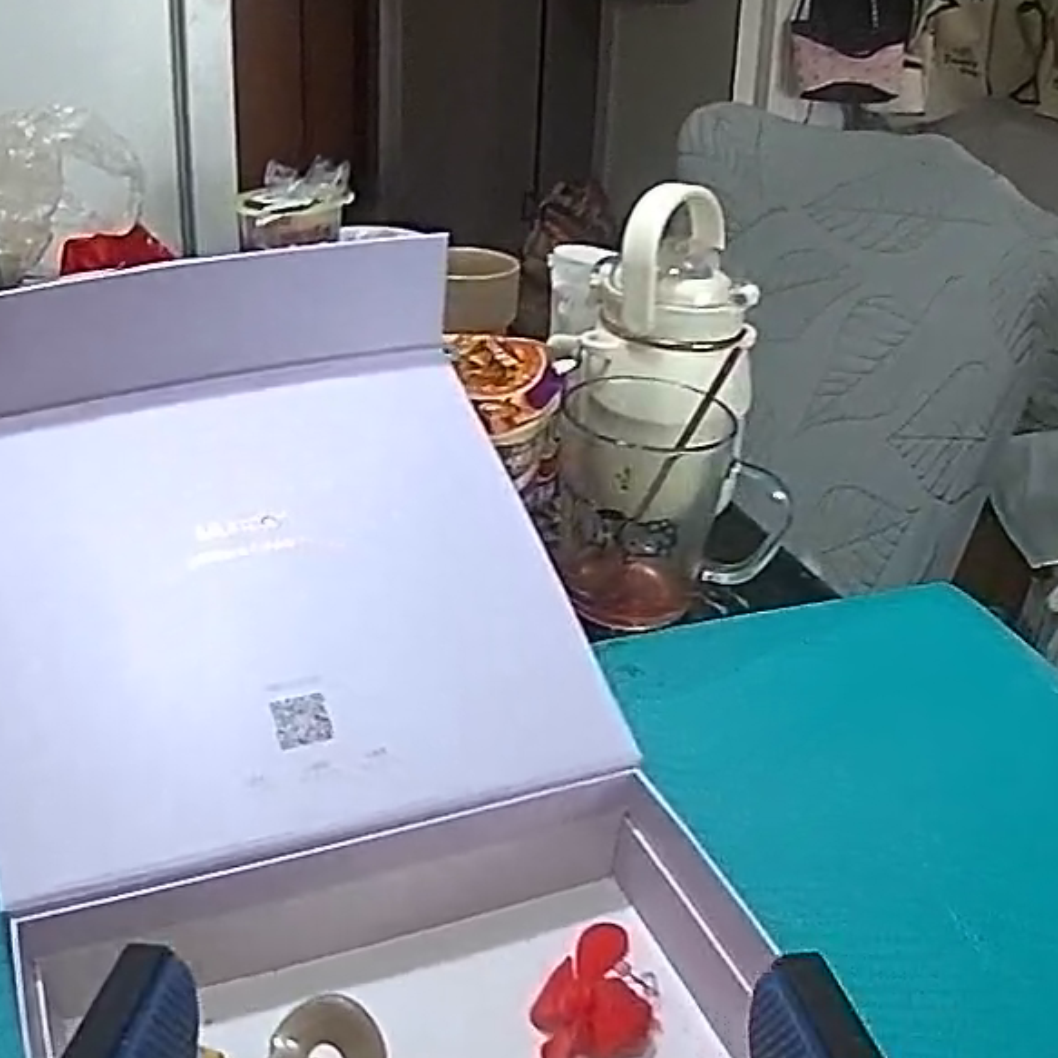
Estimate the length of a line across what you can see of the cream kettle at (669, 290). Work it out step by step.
Actual span ≈ 8.5 cm
Opposite edges: (596, 273), (750, 310)
Span in pixels = √((750 − 596)² + (310 − 273)²) = 158 px
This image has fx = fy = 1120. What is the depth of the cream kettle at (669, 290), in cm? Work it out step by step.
Distance from the camera = focal length × actual span / span in pixels = 1120 × 8.5 / 158 = 60.3 cm
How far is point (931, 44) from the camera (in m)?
1.670
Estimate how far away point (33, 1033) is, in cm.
29.8
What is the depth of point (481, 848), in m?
0.379
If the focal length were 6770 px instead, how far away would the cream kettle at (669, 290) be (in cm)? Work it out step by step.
Distance from the camera = focal length × actual span / span in pixels = 6770 × 8.5 / 158 = 364.2 cm
